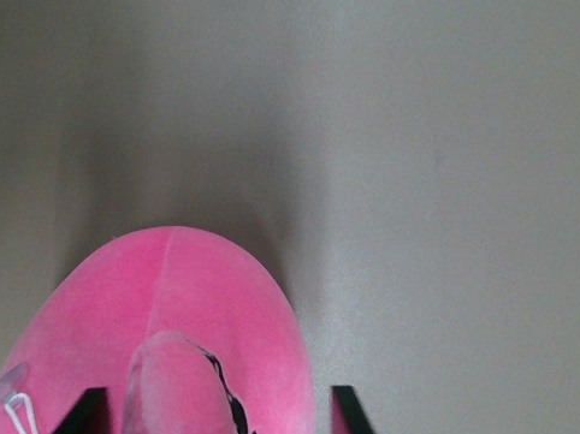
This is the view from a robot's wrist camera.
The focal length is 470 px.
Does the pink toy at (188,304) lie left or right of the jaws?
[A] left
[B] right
A
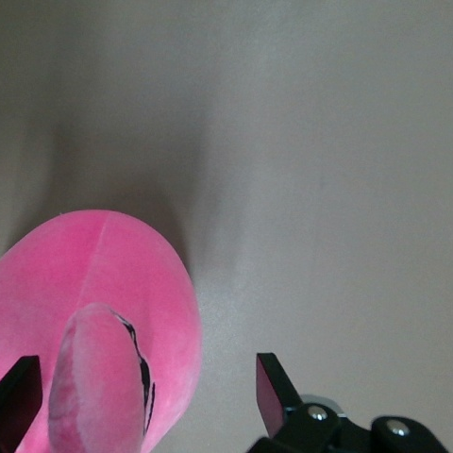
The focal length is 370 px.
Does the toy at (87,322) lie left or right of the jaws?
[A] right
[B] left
B
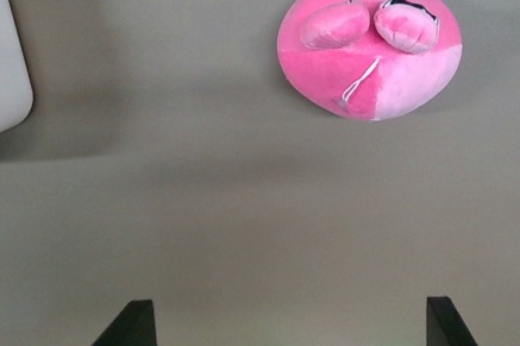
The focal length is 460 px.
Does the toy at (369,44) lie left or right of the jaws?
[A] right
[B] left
A
